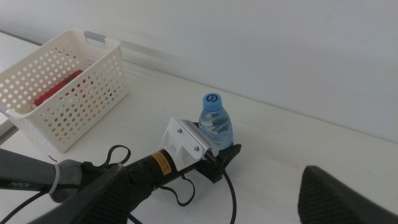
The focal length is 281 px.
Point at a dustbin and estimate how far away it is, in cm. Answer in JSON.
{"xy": [102, 84], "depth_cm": 63.8}
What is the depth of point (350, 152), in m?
0.57
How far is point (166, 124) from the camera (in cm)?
66.4
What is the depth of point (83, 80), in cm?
58.3
